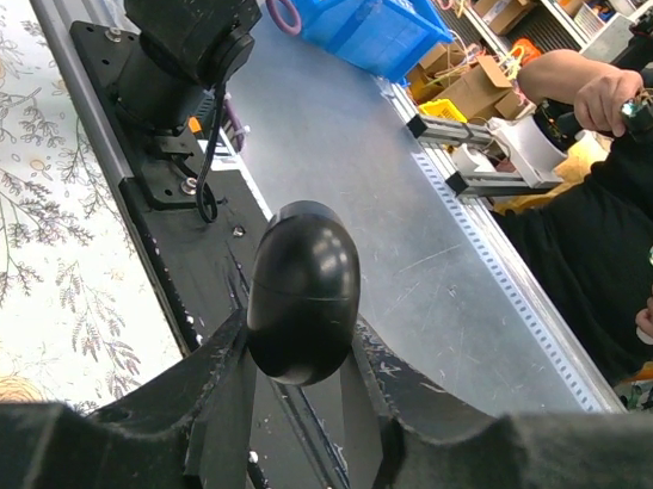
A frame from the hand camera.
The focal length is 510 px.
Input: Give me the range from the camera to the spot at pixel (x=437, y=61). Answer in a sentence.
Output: The estimated depth of the spot at pixel (x=437, y=61) from the camera is 345.3 cm.
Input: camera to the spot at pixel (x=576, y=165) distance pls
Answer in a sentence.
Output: Along the camera's viewing axis, the spot at pixel (x=576, y=165) is 108.6 cm out.
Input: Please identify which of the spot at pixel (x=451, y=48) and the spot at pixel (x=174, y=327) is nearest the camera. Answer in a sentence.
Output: For the spot at pixel (x=451, y=48) versus the spot at pixel (x=174, y=327), closer to the camera is the spot at pixel (x=174, y=327).
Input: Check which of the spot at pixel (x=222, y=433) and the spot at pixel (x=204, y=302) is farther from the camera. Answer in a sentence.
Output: Of the spot at pixel (x=222, y=433) and the spot at pixel (x=204, y=302), the camera is farther from the spot at pixel (x=204, y=302).
